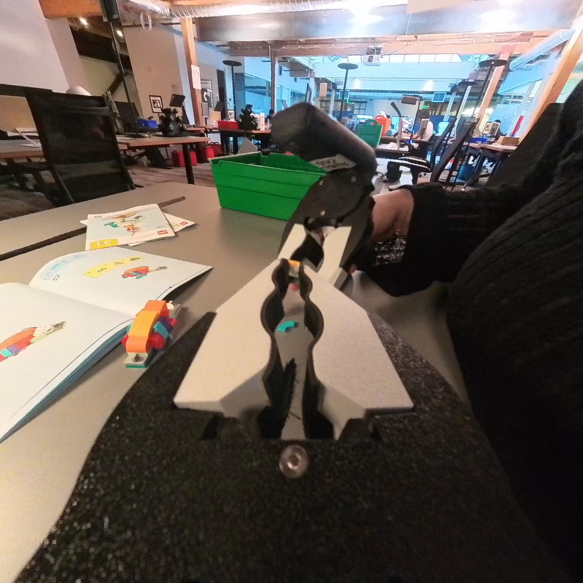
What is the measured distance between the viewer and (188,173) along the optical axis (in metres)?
3.33

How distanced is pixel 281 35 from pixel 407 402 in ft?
23.23

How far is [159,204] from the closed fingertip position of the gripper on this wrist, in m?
0.56

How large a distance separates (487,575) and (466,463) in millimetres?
19

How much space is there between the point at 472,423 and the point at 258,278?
91 millimetres

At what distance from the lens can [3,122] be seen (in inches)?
67.36

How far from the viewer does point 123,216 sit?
1.578ft

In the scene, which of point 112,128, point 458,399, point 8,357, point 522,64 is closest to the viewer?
point 458,399

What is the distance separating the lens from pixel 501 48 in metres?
4.66

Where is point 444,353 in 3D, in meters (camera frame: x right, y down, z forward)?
(0.150, 0.060, 0.239)

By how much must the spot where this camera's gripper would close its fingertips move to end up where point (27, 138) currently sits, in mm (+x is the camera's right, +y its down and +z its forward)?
(-1979, -1135, 1681)

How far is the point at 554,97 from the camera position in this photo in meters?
4.08

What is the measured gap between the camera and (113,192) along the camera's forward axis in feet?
6.17

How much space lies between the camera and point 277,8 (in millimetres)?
4521

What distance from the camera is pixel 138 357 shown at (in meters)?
0.21

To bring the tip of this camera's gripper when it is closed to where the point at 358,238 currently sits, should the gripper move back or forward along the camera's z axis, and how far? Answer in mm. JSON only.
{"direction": "forward", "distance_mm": 64}

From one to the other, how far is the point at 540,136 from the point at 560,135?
88.5 cm

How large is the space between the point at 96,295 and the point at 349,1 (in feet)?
20.84

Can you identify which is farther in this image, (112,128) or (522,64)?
(522,64)

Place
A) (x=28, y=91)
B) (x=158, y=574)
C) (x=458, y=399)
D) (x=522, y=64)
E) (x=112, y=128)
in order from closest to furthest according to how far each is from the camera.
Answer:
1. (x=158, y=574)
2. (x=458, y=399)
3. (x=28, y=91)
4. (x=112, y=128)
5. (x=522, y=64)

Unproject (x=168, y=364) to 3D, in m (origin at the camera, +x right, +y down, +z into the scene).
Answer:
(-0.038, 0.022, 0.075)

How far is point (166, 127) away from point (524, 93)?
6.50 meters

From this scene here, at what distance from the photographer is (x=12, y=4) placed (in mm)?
4281

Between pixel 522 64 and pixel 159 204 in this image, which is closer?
pixel 159 204

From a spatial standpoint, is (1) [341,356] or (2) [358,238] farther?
(2) [358,238]

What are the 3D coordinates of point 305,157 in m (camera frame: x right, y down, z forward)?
(0.012, -0.123, 0.224)

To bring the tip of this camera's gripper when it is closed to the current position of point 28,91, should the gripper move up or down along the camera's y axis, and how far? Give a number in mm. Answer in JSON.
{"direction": "up", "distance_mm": 1049}
